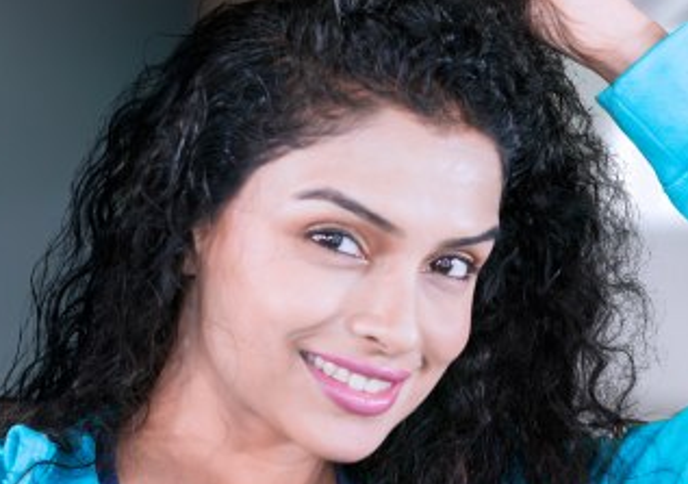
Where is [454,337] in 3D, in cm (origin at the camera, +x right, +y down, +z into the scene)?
(8, 7, 110)

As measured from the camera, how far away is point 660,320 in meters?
2.29

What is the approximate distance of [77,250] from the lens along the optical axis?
4.12ft

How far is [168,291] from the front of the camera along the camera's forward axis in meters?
1.19

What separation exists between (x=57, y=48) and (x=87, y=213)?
13.8ft

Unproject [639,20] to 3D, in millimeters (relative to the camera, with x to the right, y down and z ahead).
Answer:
(205, -154, 1131)

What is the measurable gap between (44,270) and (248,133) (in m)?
0.25

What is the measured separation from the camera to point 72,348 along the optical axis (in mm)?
1249

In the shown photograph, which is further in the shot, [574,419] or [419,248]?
[574,419]

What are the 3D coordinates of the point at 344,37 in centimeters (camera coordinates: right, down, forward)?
(0, -14, 113)

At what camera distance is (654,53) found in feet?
3.59

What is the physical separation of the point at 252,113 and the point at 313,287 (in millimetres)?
144

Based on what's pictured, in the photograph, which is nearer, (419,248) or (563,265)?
(419,248)

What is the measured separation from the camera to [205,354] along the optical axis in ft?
3.95

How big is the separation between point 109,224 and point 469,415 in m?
0.33

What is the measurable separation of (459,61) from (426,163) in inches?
3.4

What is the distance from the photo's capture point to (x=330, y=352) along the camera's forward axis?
1071 mm

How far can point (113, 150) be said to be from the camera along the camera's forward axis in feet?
4.06

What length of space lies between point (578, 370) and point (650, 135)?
26cm

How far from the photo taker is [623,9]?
114 centimetres
